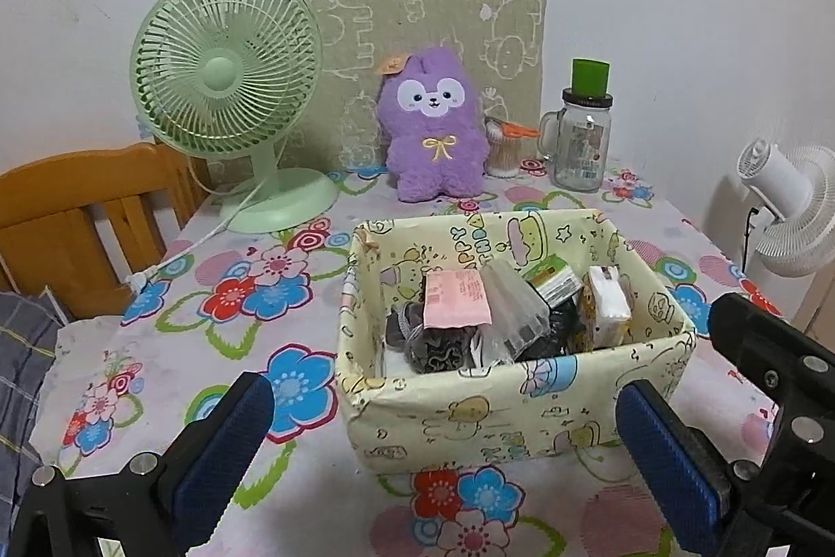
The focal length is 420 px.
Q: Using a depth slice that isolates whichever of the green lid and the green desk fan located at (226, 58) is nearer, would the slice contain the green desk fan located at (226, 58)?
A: Yes.
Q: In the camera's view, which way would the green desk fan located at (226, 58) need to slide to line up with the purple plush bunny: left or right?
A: Right.
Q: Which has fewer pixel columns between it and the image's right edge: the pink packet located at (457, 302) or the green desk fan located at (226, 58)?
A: The pink packet.
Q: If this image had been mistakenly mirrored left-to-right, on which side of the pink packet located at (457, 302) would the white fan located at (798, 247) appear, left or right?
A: Left.
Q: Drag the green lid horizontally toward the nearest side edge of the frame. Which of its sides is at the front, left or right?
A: Right.
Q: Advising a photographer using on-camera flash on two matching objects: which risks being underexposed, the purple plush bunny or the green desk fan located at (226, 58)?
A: The purple plush bunny.
